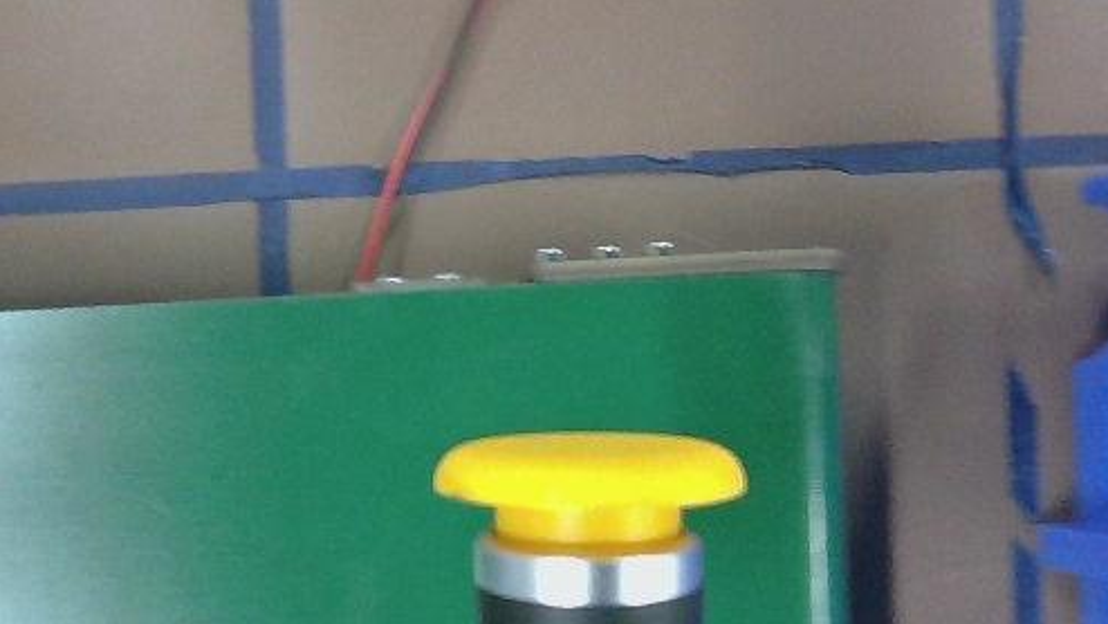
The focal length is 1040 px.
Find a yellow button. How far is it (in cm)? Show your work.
Pixel: (570, 488)
Edge pixels: (440, 491), (743, 491)
Size in the image = 743 - 440 = 303 px
True size ≈ 4.1 cm
Distance = focal length * true size / size in the image = 1040 * 4.1 / 303 = 14.1 cm
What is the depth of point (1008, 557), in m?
0.343
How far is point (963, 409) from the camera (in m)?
0.341
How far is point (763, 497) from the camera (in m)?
0.269
